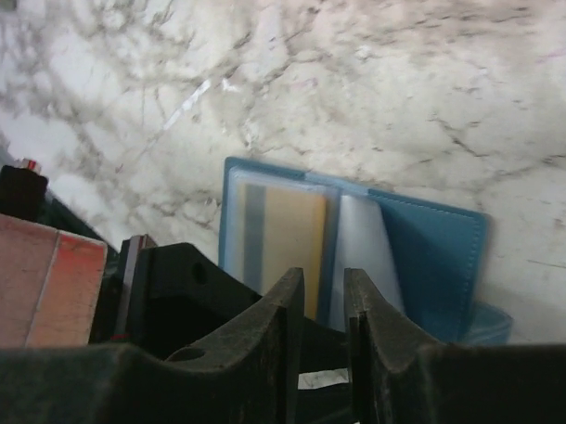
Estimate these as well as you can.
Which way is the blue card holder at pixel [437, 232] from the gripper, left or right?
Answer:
right
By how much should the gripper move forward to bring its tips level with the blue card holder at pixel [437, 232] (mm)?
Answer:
33 mm
